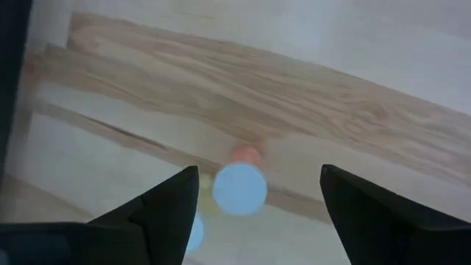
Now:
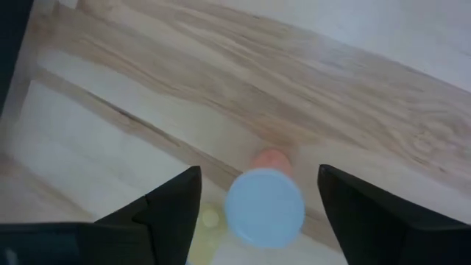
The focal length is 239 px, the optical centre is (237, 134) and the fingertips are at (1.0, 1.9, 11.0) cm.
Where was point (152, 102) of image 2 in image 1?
[143, 119]
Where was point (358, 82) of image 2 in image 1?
[305, 86]
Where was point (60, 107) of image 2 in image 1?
[62, 132]
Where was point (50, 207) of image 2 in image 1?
[56, 214]
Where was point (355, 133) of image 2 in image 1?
[306, 125]
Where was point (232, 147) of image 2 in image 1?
[212, 147]
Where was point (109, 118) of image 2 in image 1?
[107, 136]
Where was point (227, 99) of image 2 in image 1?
[205, 109]
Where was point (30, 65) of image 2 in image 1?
[30, 100]
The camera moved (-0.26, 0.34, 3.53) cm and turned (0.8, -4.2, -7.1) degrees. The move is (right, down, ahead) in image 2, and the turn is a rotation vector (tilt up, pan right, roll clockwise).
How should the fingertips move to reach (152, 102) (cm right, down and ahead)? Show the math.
In image 1: (143, 119)
Lens distortion: small
Without the rotation = (143, 119) rotated by (-0.8, 4.2, 7.1) degrees = (165, 113)
Parallax in x = 165 − 152 = 13 px
Pixels from centre = 165 − 237 = -72 px
Depth = (focal length × move right − pixels from centre × move ahead) / parallax = (239 × (-0.26) − (-72) × 3.53) / 13 = (-62.14 − (-254.16)) / 13 = 192.02 / 13 = 14.8 cm
Right of the camera = (x − centre x) × depth / focal length = (152 − 237) × 14.8 / 239 = -5.3 cm
Down from the camera = (y − centre y) × depth / focal length = (102 − 134) × 14.8 / 239 = -2.0 cm
From the fingertips = (right, down, depth) − fingertips = (-5.3, -2.0, 14.8) − (1.0, 1.9, 11.0) = (-6.3, -3.9, 3.8) cm
Would closing now pinch that exact spot? no
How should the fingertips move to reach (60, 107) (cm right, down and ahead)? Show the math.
In image 1: (62, 132)
Lens distortion: small
Without the rotation = (62, 132) rotated by (-0.8, 4.2, 7.1) degrees = (89, 116)
Parallax in x = 89 − 60 = 29 px
Pixels from centre = 89 − 237 = -148 px
Depth = (focal length × move right − pixels from centre × move ahead) / parallax = (239 × (-0.26) − (-148) × 3.53) / 29 = (-62.14 − (-522.44)) / 29 = 460.3 / 29 = 15.9 cm
Right of the camera = (x − centre x) × depth / focal length = (60 − 237) × 15.9 / 239 = -11.8 cm
Down from the camera = (y − centre y) × depth / focal length = (107 − 134) × 15.9 / 239 = -1.8 cm
From the fingertips = (right, down, depth) − fingertips = (-11.8, -1.8, 15.9) − (1.0, 1.9, 11.0) = (-12.8, -3.7, 4.9) cm
Would closing now pinch that exact spot? no
